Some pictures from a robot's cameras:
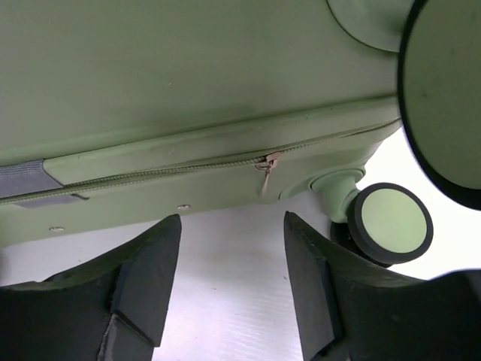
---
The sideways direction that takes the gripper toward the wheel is right.
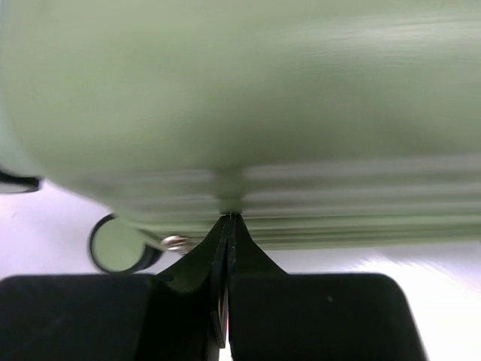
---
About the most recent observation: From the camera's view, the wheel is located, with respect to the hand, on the left.
